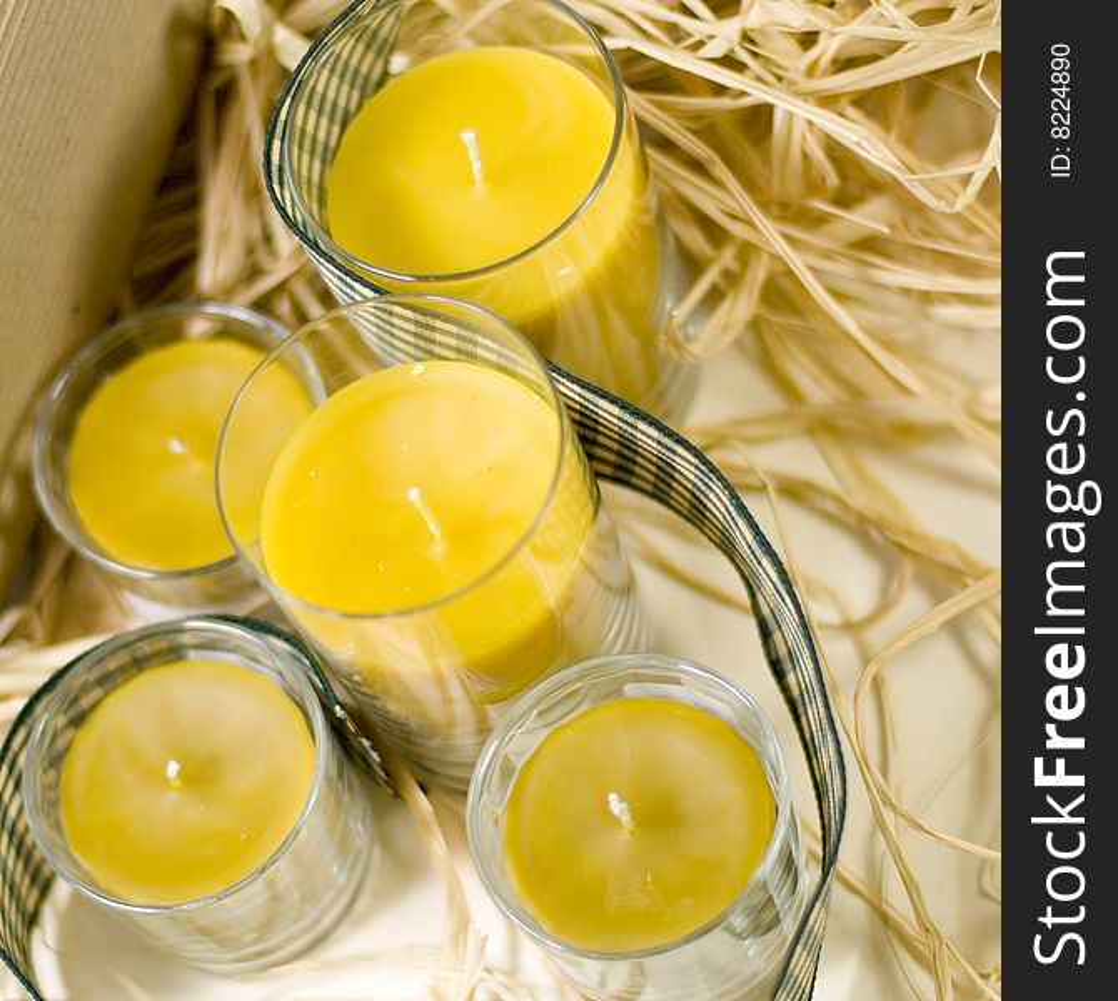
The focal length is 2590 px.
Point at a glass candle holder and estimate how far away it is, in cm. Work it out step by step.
Position in the image: (431, 523)
Edges: (351, 306), (468, 779)
Size in pixels = √((468 - 351)² + (779 - 306)²) = 487 px
Real size ≈ 10.2 cm
Distance = focal length · real size / size in pixels = 2590 · 10.2 / 487 = 54.2 cm
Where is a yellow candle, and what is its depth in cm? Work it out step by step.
Position in the image: (504, 201)
Edges: (377, 94), (661, 367)
Size in pixels = √((661 - 377)² + (367 - 94)²) = 394 px
Real size ≈ 9.0 cm
Distance = focal length · real size / size in pixels = 2590 · 9.0 / 394 = 59.2 cm
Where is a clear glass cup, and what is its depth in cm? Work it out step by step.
Position in the image: (428, 633)
Edges: (367, 302), (501, 716)
Size in pixels = √((501 - 367)² + (716 - 302)²) = 435 px
Real size ≈ 9.1 cm
Distance = focal length · real size / size in pixels = 2590 · 9.1 / 435 = 54.2 cm
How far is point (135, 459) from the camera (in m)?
0.634
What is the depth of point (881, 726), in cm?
58.0
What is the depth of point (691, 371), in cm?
62.5
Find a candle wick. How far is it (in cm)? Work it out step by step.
Position in the image: (426, 518)
Edges: (411, 487), (443, 551)
Size in pixels = √((443 - 411)² + (551 - 487)²) = 72 px
Real size ≈ 1.5 cm
Distance = focal length · real size / size in pixels = 2590 · 1.5 / 72 = 54.0 cm
